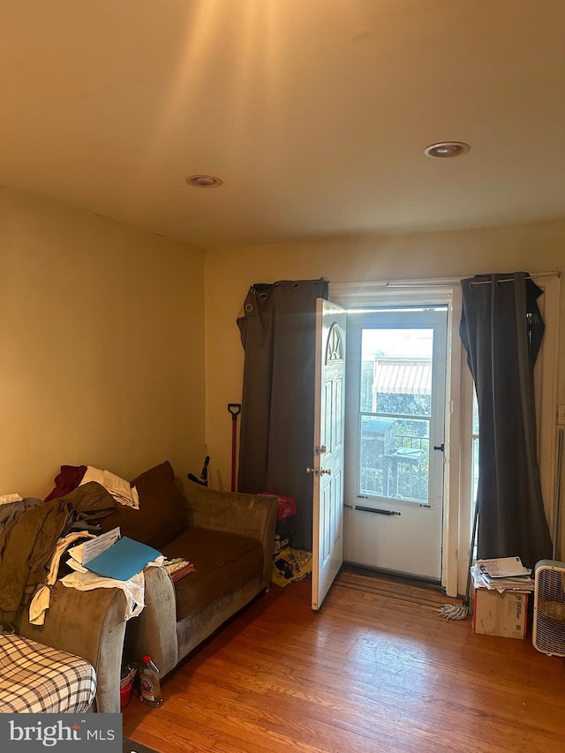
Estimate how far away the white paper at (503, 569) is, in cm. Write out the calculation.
Edge pixels: (475, 562), (530, 572)
Real size ≈ 33.7 cm
Apparent size = √((530 - 475)² + (572 - 562)²) = 56 px
Focal length ≈ 510 px
Depth = focal length · real size / apparent size = 510 · 33.7 / 56 = 306.9 cm
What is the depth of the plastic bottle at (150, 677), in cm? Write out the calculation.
Edge pixels: (147, 655), (151, 705)
Real size ≈ 23.2 cm
Apparent size = √((151 - 147)² + (705 - 655)²) = 50 px
Depth = focal length · real size / apparent size = 510 · 23.2 / 50 = 236.6 cm
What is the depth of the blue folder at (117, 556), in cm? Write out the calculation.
Edge pixels: (83, 566), (162, 554)
Real size ≈ 36.3 cm
Apparent size = √((162 - 83)² + (566 - 554)²) = 80 px
Depth = focal length · real size / apparent size = 510 · 36.3 / 80 = 231.4 cm
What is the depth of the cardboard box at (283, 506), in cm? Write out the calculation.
Edge pixels: (262, 492), (296, 513)
Real size ≈ 27.9 cm
Apparent size = √((296 - 262)² + (513 - 492)²) = 40 px
Depth = focal length · real size / apparent size = 510 · 27.9 / 40 = 355.7 cm
